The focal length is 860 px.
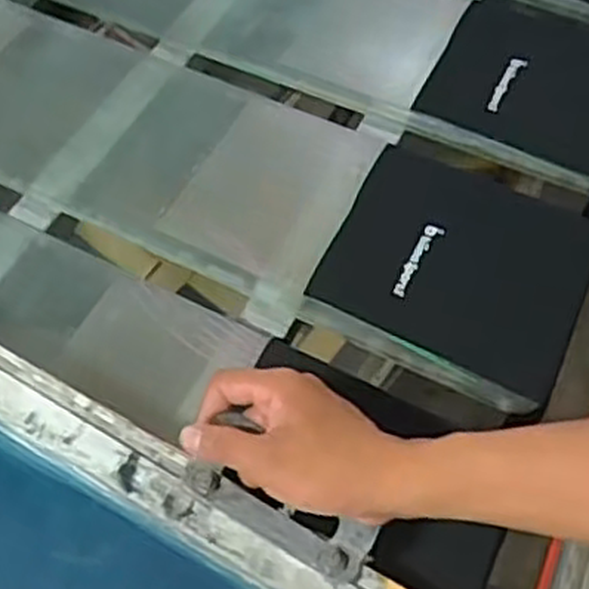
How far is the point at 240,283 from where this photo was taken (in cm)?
69.9

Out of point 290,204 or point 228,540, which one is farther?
point 290,204

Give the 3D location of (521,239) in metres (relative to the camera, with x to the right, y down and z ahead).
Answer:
(0.206, -0.052, 0.802)

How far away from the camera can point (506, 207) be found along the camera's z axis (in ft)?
2.548

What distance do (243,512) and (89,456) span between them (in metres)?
0.099

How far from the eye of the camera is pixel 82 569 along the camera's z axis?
515 mm

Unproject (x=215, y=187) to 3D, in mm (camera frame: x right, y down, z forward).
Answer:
(-69, -94, 738)

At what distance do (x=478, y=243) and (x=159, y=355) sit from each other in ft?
1.108

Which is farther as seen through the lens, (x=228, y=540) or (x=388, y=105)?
(x=388, y=105)

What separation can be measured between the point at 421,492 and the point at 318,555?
0.291ft

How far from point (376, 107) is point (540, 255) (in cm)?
20.4

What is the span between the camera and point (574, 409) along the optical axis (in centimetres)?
155.9

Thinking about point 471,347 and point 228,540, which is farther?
point 471,347

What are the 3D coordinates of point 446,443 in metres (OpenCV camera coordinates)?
(0.080, 0.078, 0.474)

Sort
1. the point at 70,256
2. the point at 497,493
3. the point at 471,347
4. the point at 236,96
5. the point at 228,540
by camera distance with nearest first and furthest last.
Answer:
the point at 497,493 → the point at 228,540 → the point at 70,256 → the point at 236,96 → the point at 471,347

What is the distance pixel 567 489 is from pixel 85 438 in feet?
0.911

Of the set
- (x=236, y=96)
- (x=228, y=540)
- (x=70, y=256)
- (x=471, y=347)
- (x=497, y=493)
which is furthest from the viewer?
(x=471, y=347)

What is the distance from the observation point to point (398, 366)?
2.151 ft

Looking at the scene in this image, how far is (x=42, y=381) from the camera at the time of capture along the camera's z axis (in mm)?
544

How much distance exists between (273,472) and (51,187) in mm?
373

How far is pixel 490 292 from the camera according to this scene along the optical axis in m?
0.861

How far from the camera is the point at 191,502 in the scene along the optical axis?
52.2cm

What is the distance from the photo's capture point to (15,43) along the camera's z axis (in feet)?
2.754
